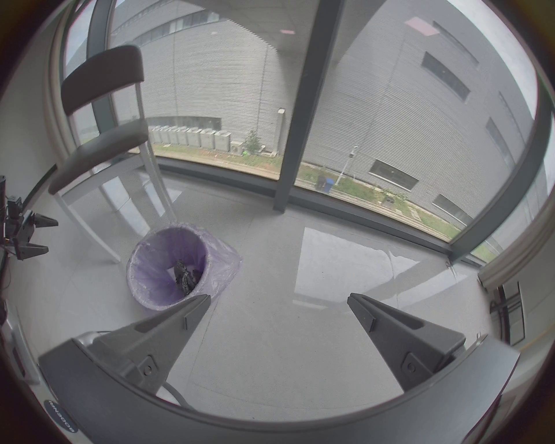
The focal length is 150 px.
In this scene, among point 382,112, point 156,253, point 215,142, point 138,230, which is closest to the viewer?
point 156,253

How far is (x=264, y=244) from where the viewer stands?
2.132ft

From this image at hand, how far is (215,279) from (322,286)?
0.42m

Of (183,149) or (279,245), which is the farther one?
(183,149)

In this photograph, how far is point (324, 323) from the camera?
468 mm

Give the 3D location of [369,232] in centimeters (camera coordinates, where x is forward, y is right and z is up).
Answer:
(78.1, 53.4, -5.5)

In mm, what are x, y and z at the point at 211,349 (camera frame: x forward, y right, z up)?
(364, -207, -402)

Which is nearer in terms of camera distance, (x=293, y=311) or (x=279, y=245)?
(x=293, y=311)

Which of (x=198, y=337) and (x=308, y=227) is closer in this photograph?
(x=198, y=337)

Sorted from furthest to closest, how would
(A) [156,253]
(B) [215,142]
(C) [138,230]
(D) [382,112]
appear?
(B) [215,142] > (C) [138,230] > (D) [382,112] > (A) [156,253]

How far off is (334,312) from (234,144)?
2.982ft

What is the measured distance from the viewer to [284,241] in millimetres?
673

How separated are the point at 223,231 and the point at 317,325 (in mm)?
543

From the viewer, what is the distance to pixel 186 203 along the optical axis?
0.72 meters

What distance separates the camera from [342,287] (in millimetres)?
566

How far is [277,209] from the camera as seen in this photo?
2.545ft

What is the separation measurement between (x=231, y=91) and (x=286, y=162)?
1.402 ft

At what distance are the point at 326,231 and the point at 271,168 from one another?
44.6cm

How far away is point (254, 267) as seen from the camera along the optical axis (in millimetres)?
577

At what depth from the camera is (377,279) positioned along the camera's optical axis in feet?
1.98

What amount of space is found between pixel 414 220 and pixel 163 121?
1689 millimetres

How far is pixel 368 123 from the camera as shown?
0.49m

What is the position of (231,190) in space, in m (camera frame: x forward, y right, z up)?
(0.826, -0.255, 0.182)
